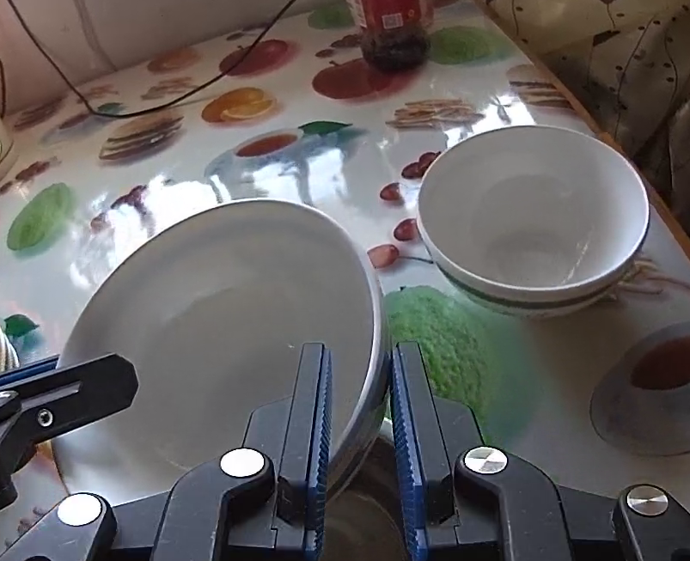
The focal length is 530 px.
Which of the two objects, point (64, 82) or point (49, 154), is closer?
point (49, 154)

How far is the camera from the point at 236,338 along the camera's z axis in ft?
0.554

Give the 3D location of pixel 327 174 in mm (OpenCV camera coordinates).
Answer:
(-12, -76, 374)

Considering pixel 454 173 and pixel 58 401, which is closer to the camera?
pixel 58 401

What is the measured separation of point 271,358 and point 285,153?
27.4 centimetres

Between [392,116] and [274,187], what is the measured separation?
0.113 metres

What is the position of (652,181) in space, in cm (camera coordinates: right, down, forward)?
(33.0, -9.8, 49.1)

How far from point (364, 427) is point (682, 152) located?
50.3 centimetres

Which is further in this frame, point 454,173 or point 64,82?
point 64,82

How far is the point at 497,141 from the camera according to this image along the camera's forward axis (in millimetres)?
264

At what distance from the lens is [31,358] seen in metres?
0.318

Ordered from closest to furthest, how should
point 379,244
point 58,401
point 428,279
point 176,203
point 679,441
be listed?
point 58,401 < point 679,441 < point 428,279 < point 379,244 < point 176,203

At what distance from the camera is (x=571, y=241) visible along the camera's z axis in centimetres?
25.8

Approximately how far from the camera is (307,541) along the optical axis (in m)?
0.070

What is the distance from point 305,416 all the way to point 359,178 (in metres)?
0.287

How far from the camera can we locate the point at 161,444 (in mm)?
155

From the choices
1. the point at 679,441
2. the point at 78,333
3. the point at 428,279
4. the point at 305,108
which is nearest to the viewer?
the point at 78,333

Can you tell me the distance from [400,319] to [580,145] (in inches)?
5.21

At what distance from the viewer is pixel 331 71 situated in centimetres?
48.6

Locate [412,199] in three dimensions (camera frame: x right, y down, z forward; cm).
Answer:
(4.3, -5.2, 33.8)

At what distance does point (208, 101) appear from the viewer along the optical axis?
504mm

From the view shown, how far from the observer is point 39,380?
0.433ft

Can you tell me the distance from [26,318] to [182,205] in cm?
15.2
